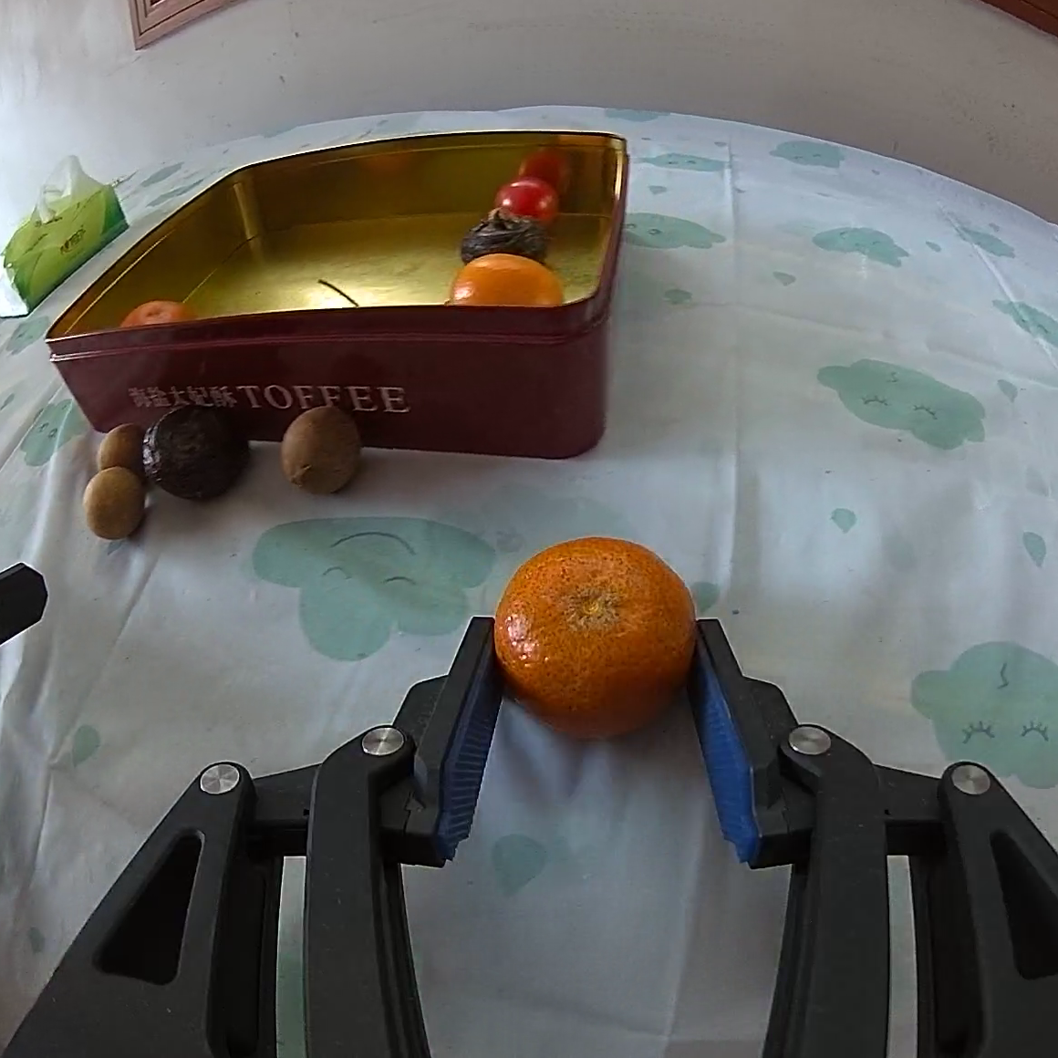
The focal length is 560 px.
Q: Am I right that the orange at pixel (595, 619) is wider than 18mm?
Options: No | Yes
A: Yes
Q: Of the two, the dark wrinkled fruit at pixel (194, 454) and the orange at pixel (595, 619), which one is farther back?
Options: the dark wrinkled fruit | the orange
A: the dark wrinkled fruit
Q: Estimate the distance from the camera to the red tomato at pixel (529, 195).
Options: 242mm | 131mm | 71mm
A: 242mm
